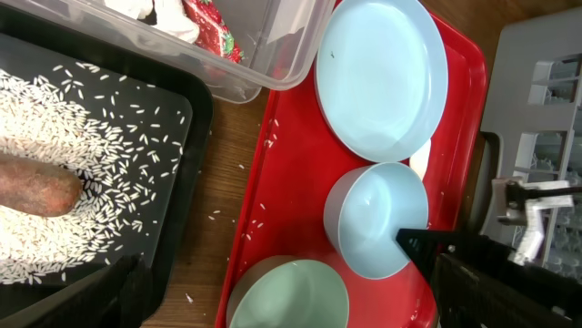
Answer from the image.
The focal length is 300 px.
To line the tool tip up with the tray at (33,51), do you move up or down in the image?
Up
sideways offset the tray at (33,51) vs gripper
Left: 6.9 inches
What's the forward offset of the tray at (33,51) from the fingertips along the tool axis?
5.6 inches
